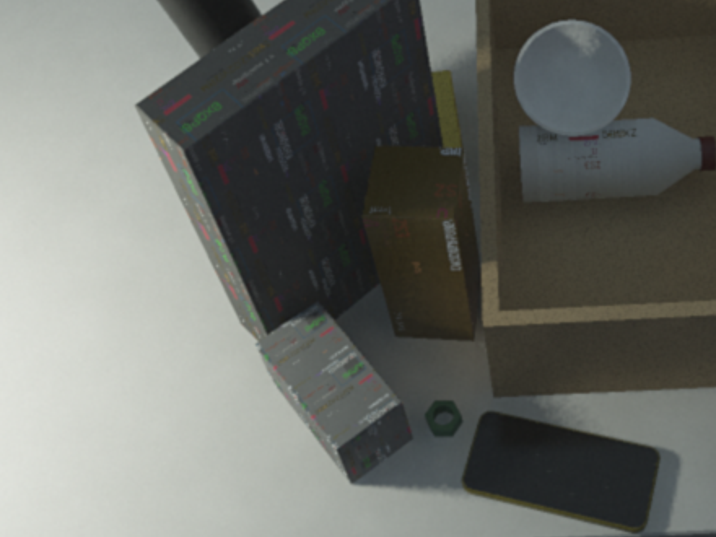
Input: Compute the depth of the bowl located at (571, 78) in camera coordinates. Report lengths in millimeters.
Output: 1035
Input: Camera distance of the box located at (298, 137)? Report lengths in millimeters.
Output: 846
Input: Where along the depth axis is the surface at (420, 220), counting from the camera? Report lengths in millimeters.
Output: 862
Input: Measure the bowl located at (571, 78) to the box located at (298, 137), straight line. Report lengths in millimeters.
Output: 303
Input: please estimate depth for the surface at (563, 176)
Report lengths in millimeters.
Output: 1016
Input: Does the surface at (401, 296) sit beyond the 2100 millimetres mark from the camera?
Output: no
Input: How far is the surface at (694, 266) from where the picture was taken? Report lengths in millimeters.
Output: 1010
